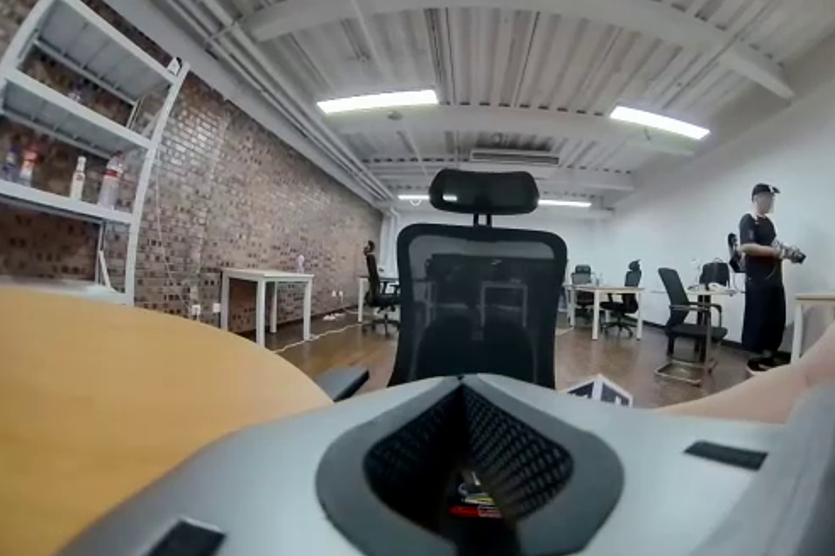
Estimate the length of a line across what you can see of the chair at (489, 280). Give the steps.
Actual size ≈ 47.3 cm
Opposite edges: (399, 275), (560, 284)
Apparent size = √((560 − 399)² + (284 − 275)²) = 161 px
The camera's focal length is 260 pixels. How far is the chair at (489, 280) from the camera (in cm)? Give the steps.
Distance = focal length × actual size / apparent size = 260 × 47.3 / 161 = 76.4 cm
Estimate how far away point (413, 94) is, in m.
2.000
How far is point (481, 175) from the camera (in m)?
0.865
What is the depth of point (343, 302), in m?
4.444
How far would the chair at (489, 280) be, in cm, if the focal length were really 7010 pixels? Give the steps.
Distance = focal length × actual size / apparent size = 7010 × 47.3 / 161 = 2059.5 cm
